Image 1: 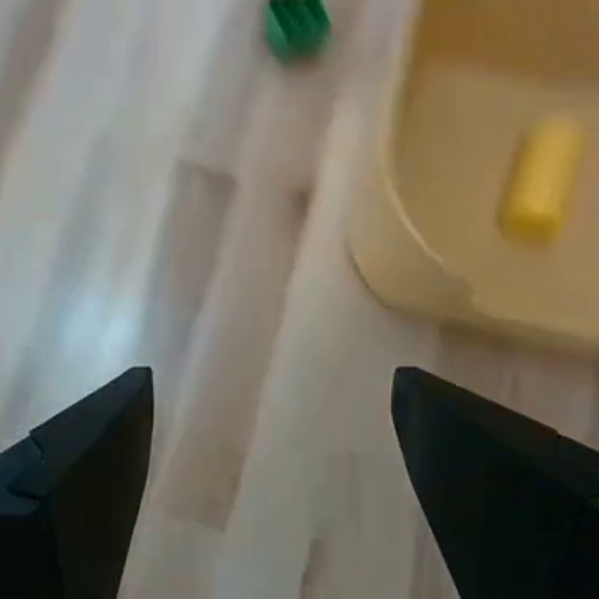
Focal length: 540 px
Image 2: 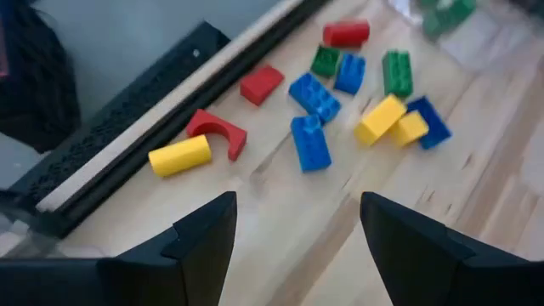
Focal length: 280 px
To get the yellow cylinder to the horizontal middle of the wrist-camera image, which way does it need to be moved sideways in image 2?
right
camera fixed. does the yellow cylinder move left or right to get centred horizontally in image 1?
left
